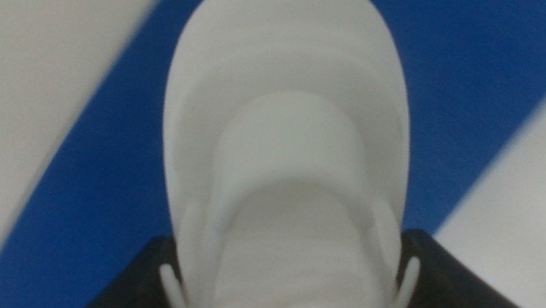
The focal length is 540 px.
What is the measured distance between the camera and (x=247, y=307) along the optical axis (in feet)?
0.42

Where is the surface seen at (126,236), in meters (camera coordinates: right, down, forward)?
(-0.047, 0.026, 0.173)

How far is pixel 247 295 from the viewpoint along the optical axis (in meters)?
0.13

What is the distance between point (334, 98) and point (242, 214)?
0.05 m

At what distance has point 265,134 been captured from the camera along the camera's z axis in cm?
14.6

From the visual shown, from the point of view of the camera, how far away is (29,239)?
0.17m

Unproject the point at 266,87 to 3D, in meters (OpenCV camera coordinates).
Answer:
(-0.002, -0.019, 0.153)

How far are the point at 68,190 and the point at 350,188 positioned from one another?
0.09 metres

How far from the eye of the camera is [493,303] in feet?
0.29

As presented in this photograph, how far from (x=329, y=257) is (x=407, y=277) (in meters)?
0.03

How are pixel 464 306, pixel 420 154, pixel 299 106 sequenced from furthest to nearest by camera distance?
pixel 420 154 → pixel 299 106 → pixel 464 306

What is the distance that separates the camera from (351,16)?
16.4 cm

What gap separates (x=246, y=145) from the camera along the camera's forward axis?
14.7 cm

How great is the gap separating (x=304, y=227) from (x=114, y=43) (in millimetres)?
79

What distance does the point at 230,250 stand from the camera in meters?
0.14

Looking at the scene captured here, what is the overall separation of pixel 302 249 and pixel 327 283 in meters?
0.01

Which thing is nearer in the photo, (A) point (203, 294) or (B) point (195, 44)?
(A) point (203, 294)

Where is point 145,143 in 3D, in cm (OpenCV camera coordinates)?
(-3.9, -0.3, 16.6)

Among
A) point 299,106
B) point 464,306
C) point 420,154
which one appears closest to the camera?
point 464,306

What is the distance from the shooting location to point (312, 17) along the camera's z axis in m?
0.16

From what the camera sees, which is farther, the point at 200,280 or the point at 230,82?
the point at 230,82

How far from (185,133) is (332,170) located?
4.3cm

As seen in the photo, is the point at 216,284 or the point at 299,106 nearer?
the point at 216,284
